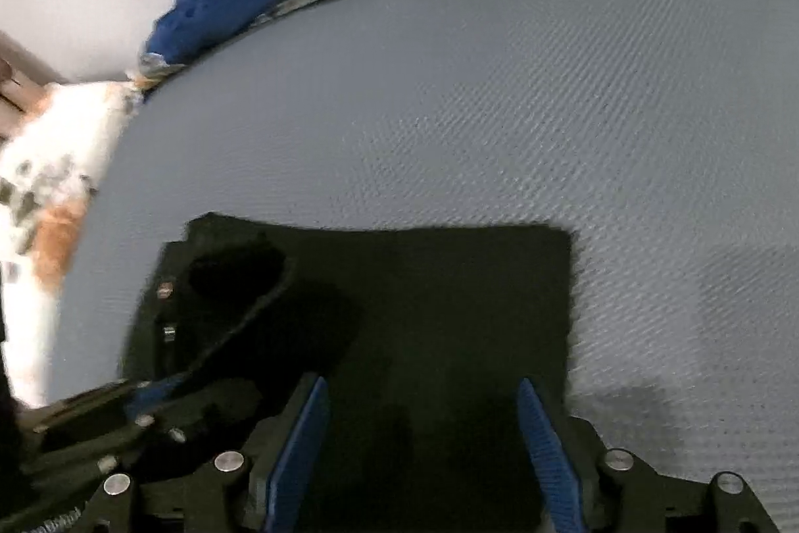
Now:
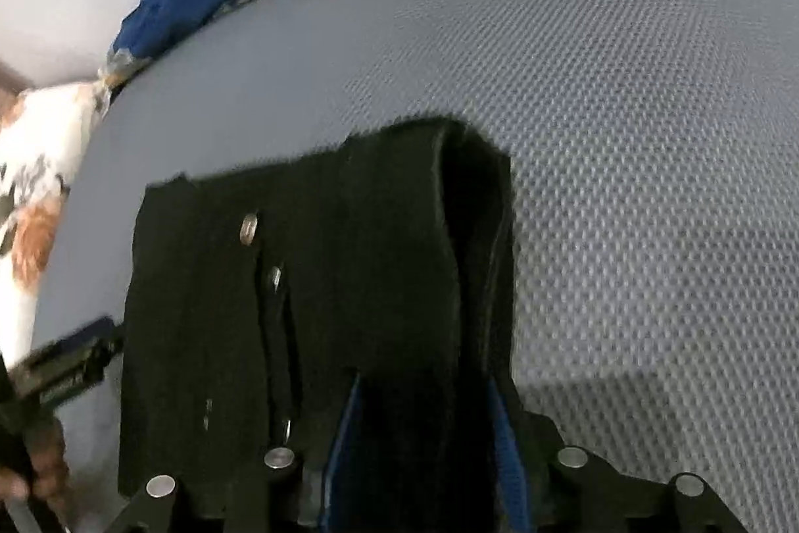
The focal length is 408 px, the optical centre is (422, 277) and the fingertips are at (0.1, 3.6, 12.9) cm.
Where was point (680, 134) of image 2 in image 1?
[712, 167]
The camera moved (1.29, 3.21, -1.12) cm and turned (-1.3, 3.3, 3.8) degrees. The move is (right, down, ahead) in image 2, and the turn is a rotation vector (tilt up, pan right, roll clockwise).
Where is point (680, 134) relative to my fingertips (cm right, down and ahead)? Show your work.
In image 1: (712, 167)
Lens distortion: too large to triangulate
Depth by eye ≈ 16.2 cm
Right of the camera ≈ 12.7 cm
Down from the camera ≈ -7.0 cm
Offset = (right, down, depth) − fingertips = (12.7, -7.0, 16.2) − (0.1, 3.6, 12.9) = (12.6, -10.6, 3.3) cm
If I closed now, would that point be between the fingertips? no
